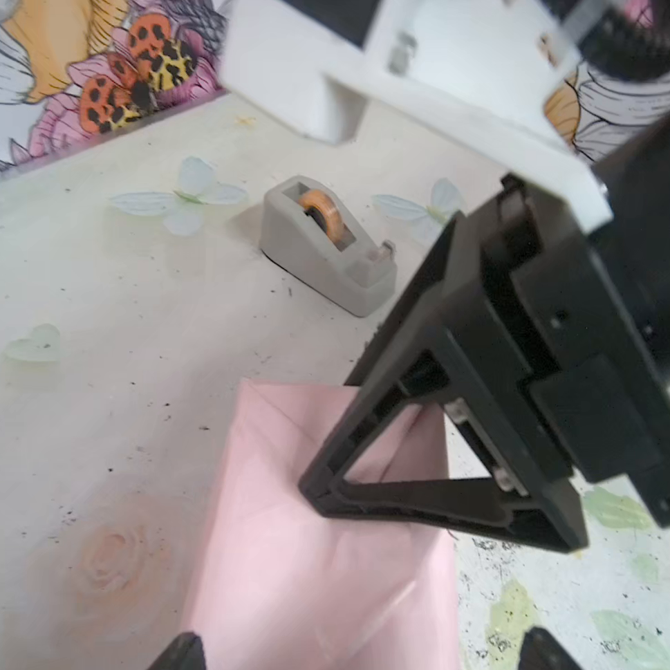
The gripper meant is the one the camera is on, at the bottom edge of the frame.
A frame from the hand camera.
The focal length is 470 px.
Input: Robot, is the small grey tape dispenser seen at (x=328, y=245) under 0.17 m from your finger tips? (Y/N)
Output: N
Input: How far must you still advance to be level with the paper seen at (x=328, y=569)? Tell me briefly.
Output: 0.044 m in the pointing direction.
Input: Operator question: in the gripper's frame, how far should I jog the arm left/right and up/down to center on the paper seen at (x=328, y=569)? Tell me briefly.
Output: You'd move 0.010 m to the left and 0.021 m down.
